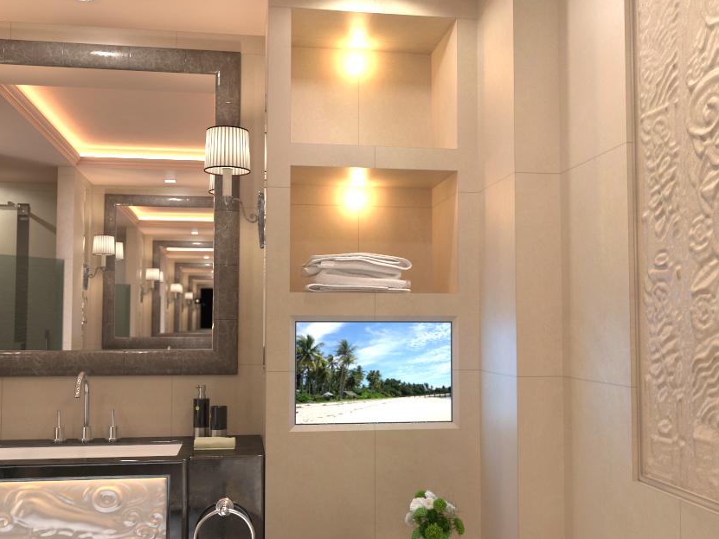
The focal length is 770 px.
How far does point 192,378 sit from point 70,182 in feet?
2.99

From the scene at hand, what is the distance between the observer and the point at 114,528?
2485mm

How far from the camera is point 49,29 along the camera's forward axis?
3076 mm

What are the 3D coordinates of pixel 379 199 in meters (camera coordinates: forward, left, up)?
(3.12, -0.08, 0.28)

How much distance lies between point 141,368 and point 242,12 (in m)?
1.44

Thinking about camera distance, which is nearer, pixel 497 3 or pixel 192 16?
pixel 497 3

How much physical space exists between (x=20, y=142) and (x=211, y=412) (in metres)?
1.30

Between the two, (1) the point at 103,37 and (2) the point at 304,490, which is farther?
(1) the point at 103,37

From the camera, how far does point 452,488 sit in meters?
2.69

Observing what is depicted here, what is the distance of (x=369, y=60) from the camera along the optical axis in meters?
3.15

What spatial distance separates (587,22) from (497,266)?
2.63 feet

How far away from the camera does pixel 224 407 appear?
287 cm

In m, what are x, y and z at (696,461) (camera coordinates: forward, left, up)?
(1.74, -0.77, -0.44)

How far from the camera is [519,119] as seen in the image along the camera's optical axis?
2435 millimetres

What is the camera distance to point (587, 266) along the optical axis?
7.34 feet

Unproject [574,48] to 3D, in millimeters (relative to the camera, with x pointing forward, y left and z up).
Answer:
(2351, -655, 671)

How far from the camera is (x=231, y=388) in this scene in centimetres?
308

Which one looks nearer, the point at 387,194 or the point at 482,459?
the point at 482,459

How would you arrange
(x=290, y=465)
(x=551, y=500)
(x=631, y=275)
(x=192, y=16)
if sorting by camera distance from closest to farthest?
1. (x=631, y=275)
2. (x=551, y=500)
3. (x=290, y=465)
4. (x=192, y=16)

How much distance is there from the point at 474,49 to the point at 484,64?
0.37ft

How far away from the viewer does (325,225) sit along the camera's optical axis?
3072mm

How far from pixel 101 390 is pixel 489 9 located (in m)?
2.04

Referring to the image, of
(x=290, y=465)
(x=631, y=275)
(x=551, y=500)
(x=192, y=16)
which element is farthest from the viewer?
(x=192, y=16)
